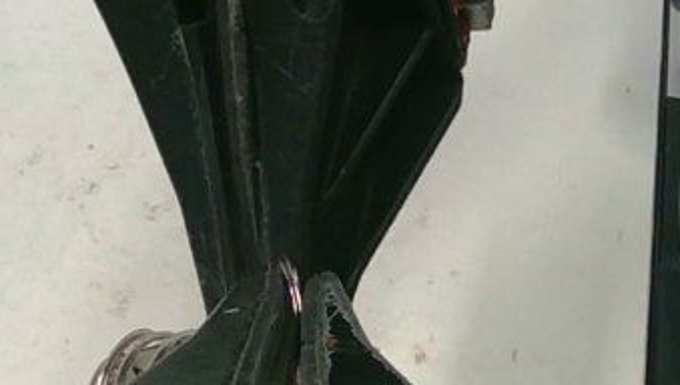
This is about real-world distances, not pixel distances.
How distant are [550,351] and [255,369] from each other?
32.1 cm

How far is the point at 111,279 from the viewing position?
1.498ft

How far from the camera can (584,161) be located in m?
0.500

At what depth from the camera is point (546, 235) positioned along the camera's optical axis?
0.456 meters

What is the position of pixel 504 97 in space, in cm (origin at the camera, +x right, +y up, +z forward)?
(10.5, 6.1, 55.5)

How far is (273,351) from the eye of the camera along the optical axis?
0.118 metres

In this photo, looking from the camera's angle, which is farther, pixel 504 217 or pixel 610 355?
pixel 504 217

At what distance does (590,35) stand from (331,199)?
1.607 feet

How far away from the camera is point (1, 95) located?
1.987ft

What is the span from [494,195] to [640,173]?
0.084 metres

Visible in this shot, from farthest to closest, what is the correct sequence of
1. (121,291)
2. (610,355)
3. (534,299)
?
(121,291)
(534,299)
(610,355)

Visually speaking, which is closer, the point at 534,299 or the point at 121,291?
the point at 534,299

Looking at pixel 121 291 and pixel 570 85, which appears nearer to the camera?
pixel 121 291

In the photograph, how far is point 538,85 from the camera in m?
0.560

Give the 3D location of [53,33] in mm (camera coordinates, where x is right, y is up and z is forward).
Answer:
(-223, 124, 669)

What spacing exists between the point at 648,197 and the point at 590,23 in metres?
0.189

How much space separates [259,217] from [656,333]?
0.967 ft

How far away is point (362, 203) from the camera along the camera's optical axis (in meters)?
0.166

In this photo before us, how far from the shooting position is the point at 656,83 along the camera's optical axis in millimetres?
554

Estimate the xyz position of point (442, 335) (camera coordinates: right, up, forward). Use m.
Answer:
(0.048, -0.067, 0.409)

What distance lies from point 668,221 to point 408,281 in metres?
0.141

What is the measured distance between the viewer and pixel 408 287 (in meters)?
0.435

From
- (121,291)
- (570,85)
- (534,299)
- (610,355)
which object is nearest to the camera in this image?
(610,355)
